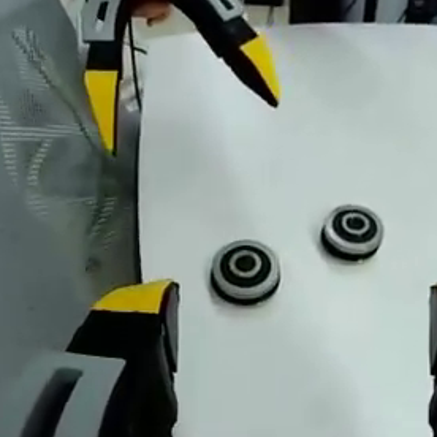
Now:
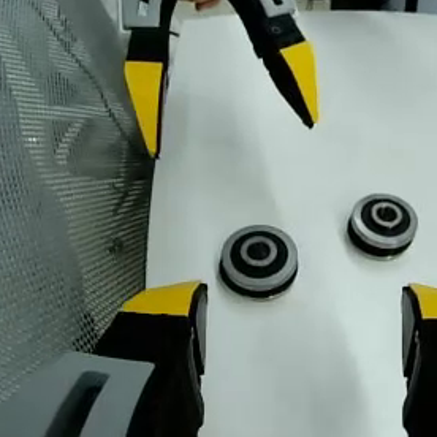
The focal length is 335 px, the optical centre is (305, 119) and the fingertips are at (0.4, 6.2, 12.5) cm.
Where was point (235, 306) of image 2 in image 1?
[225, 313]
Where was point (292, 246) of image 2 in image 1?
[273, 258]
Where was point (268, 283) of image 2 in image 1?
[255, 292]
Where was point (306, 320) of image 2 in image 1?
[290, 324]
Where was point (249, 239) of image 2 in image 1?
[236, 253]
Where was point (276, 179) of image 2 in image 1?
[248, 191]
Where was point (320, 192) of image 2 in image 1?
[293, 203]
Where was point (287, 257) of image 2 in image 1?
[270, 268]
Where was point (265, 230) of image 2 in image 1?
[249, 244]
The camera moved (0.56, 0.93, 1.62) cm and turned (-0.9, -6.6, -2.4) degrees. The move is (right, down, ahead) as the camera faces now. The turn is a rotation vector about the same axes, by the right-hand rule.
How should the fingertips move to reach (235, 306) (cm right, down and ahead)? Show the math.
Match in image 1: (225, 313)
Lens distortion: too large to triangulate
Depth by eye ~ 15.9 cm
Right of the camera ~ -3.8 cm
Down from the camera ~ 10.1 cm
Offset = (right, down, depth) - fingertips = (-3.8, 10.1, 15.9) - (0.4, 6.2, 12.5) = (-4.2, 3.9, 3.4) cm
Is that point where the fingertips would close? no
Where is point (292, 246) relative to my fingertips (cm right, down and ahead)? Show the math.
Match in image 1: (273, 258)
Lens distortion: too large to triangulate
Depth by eye ~ 17.6 cm
Right of the camera ~ -0.7 cm
Down from the camera ~ 7.0 cm
Offset = (right, down, depth) - fingertips = (-0.7, 7.0, 17.6) - (0.4, 6.2, 12.5) = (-1.1, 0.8, 5.1) cm
Is that point where the fingertips would close? no
